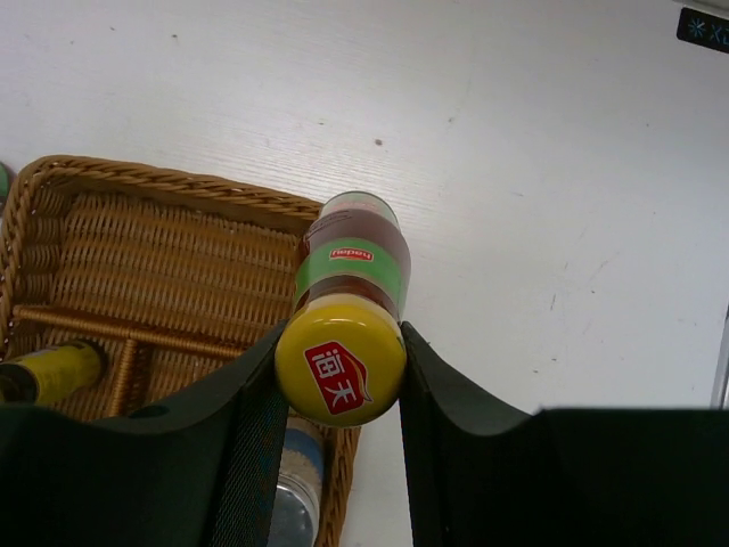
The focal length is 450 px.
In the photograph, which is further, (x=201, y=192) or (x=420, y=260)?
(x=420, y=260)

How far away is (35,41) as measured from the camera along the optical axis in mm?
387

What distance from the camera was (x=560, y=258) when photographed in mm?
435

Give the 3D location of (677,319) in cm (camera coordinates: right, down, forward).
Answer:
(31.6, 4.0, 44.7)

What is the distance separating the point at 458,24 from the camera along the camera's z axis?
16.75 inches

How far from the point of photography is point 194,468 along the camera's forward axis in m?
0.061

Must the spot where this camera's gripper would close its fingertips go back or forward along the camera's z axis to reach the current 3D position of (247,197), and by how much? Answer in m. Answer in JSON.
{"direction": "forward", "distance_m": 0.200}

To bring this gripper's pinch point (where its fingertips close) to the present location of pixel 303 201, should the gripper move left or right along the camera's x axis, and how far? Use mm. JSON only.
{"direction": "left", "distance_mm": 42}

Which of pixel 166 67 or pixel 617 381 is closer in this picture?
pixel 166 67

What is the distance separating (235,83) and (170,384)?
27.7 cm

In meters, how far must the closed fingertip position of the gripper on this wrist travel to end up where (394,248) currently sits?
0.037

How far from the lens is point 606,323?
17.28 inches

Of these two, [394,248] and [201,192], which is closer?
[394,248]

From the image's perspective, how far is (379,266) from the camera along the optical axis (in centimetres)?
14.7

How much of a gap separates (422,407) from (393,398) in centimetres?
3.6

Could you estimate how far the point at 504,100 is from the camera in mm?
430

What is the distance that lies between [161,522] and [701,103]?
581 millimetres

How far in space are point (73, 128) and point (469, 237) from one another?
0.372m

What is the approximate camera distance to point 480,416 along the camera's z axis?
7.3cm

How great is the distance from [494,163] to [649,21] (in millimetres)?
221

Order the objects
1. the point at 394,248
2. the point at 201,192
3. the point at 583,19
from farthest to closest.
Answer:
the point at 583,19 > the point at 201,192 > the point at 394,248

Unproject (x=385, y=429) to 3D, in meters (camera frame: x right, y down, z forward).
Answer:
(0.019, 0.139, 0.417)

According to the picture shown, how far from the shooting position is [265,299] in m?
0.401

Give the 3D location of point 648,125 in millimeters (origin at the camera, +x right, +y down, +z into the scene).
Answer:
(286, -156, 445)

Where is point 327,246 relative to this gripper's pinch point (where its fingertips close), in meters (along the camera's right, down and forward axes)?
(-0.007, -0.028, 0.006)

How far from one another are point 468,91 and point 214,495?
43.5 centimetres

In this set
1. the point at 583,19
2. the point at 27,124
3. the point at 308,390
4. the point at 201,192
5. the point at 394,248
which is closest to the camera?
the point at 308,390
